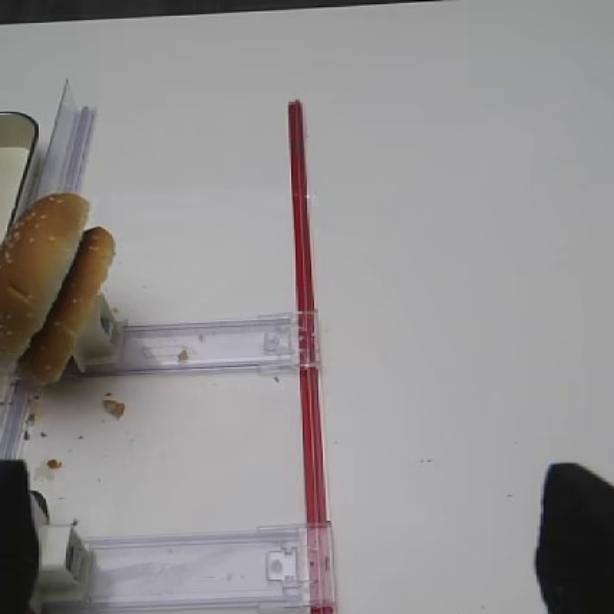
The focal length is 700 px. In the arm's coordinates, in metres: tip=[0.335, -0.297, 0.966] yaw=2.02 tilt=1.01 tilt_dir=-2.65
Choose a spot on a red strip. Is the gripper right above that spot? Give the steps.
Red strip: at (307, 372)
Going straight down, the gripper lands: below the image
Error right in the image ≈ -0.001 m
Error up in the image ≈ 0.158 m
Image right, in the arm's axes = (cos(yaw), sin(yaw)) = (cos(2.02), sin(2.02)) = (-0.434, 0.901)
Image up, in the arm's axes = (-sin(yaw), cos(yaw)) = (-0.901, -0.434)
Move = error right × image right + error up × image up = -0.001 × (-0.434, 0.901) + 0.158 × (-0.901, -0.434) = (-0.142, -0.069) m
Target = tip + move = (0.335, -0.297) + (-0.142, -0.069) = (0.193, -0.366) m
Distance to move = √((-0.142)² + (-0.069)²) = 0.158 m
Lined up (within 0.02 m)? 0.158 ≥ 0.02, so no
